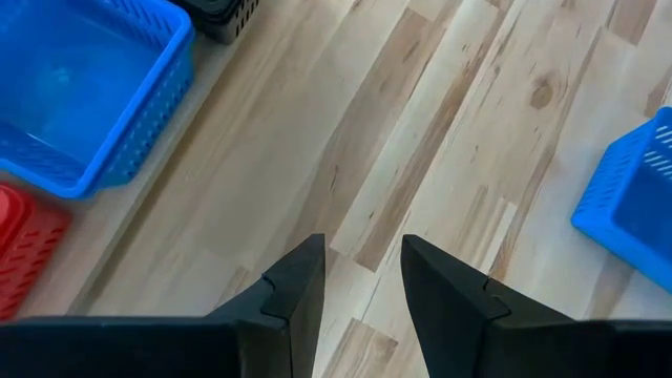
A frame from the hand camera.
Where does the red basket @ (34, 222) sit, left or right, with respect to the gripper?
Left.
Tell me the along-axis distance from the gripper's tips to the red basket @ (34, 222). (Unit: cm) No need to be exact. Say it as you would aloud.
Six centimetres.
I want to know the distance between the gripper fingertips and the blue basket @ (97, 74). (Unit: cm) No need to be exact. Say it as you would aloud.
Twenty-four centimetres.
